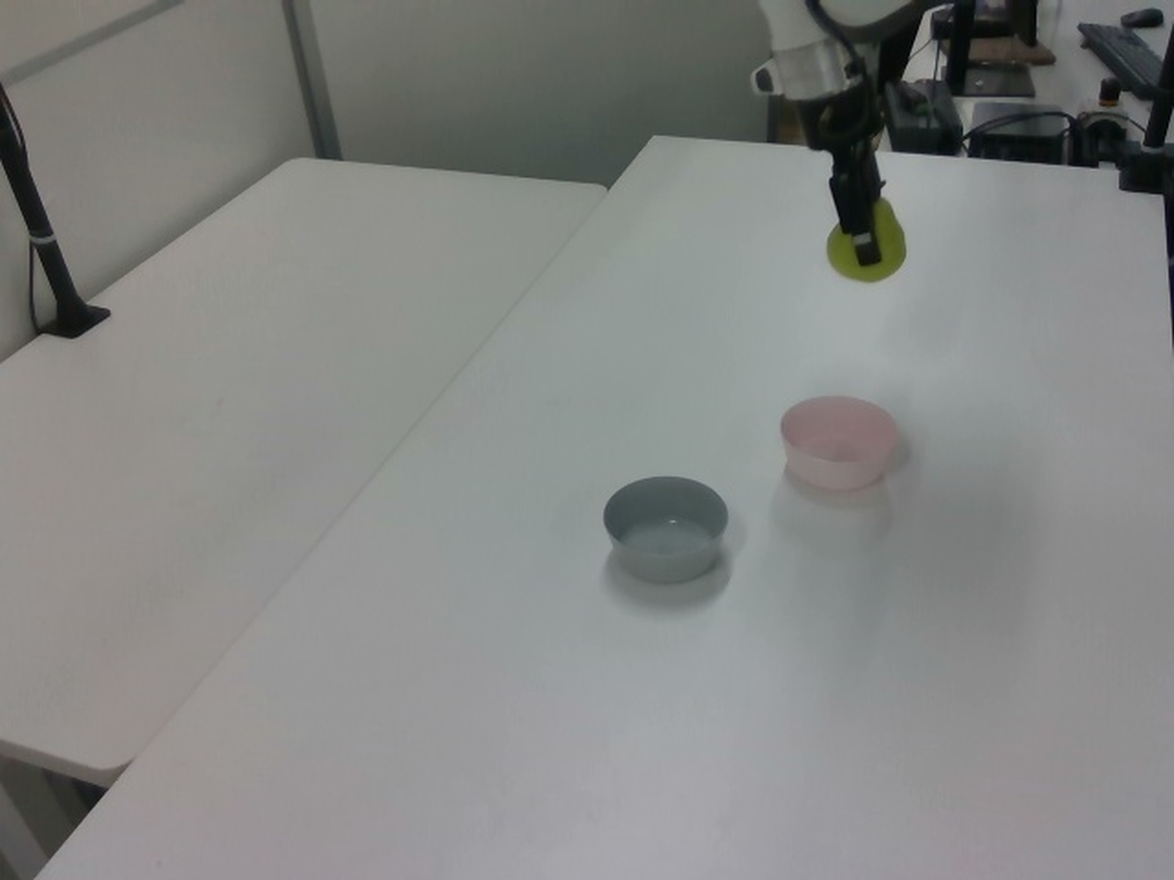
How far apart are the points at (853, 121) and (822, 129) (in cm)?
2.9
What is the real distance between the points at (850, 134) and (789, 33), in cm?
10.9
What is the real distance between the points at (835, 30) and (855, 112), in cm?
14.0
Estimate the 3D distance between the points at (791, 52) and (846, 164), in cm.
11.8
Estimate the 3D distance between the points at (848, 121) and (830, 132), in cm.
1.9
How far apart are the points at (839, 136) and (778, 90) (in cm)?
8.1
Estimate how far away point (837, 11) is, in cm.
89.5
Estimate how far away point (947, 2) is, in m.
0.87
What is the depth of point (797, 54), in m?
1.02
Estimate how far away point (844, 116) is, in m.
1.04
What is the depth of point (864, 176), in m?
1.08
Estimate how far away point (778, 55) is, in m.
1.04
